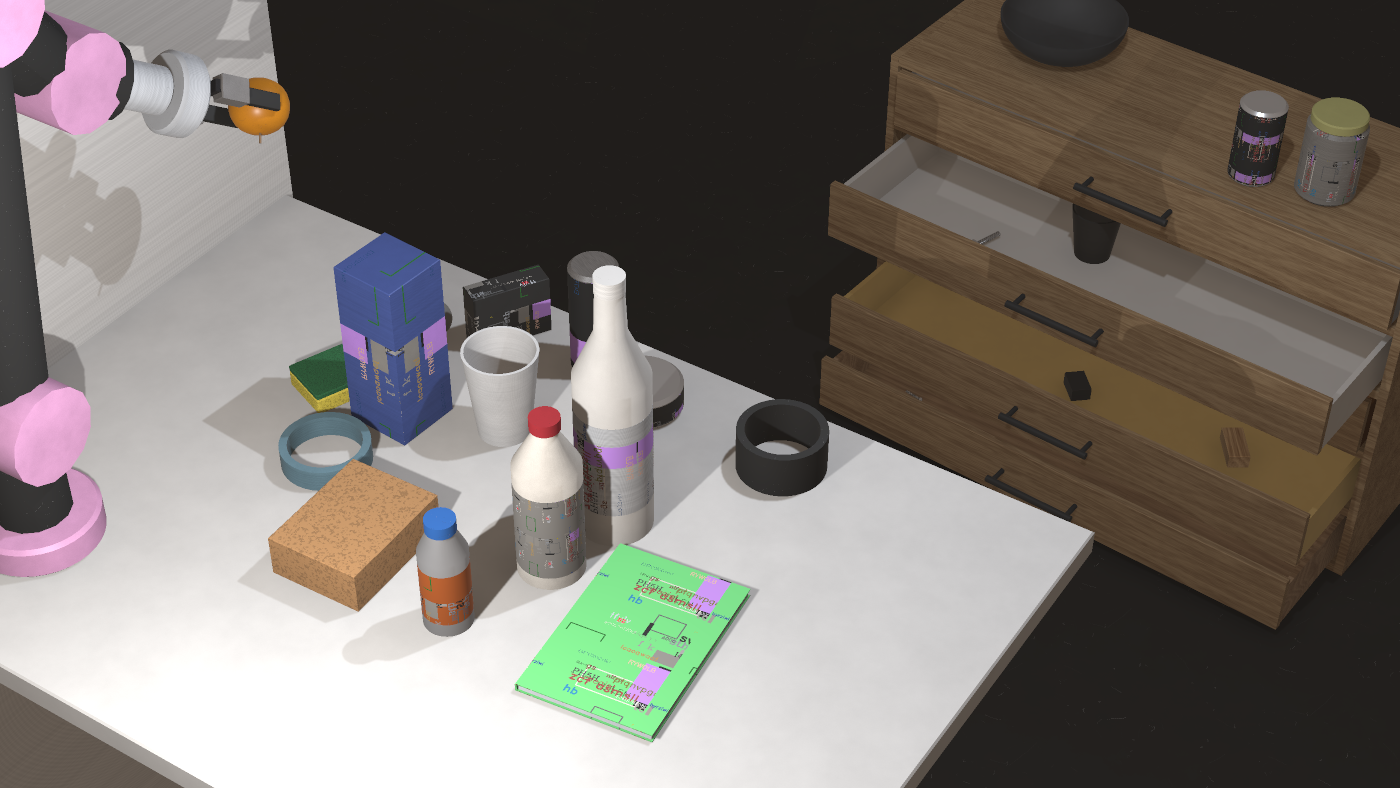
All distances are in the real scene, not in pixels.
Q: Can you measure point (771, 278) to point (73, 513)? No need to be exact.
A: It comes to 6 feet.
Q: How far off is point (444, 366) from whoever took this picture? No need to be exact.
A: Its depth is about 8 feet.
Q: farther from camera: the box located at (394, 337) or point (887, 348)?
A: Point (887, 348) is more distant.
